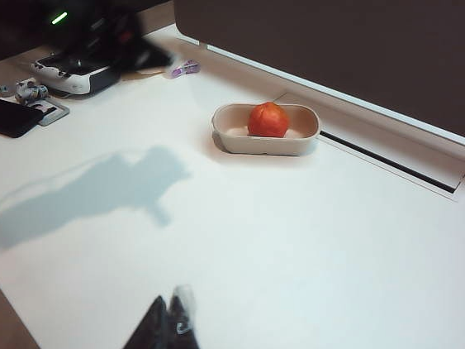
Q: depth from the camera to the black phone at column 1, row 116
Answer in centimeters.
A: 78.7
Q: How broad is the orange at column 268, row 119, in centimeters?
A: 7.2
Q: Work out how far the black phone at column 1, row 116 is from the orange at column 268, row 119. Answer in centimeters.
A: 55.1
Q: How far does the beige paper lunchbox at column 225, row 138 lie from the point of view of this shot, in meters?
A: 0.658
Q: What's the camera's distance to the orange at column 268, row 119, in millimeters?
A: 654
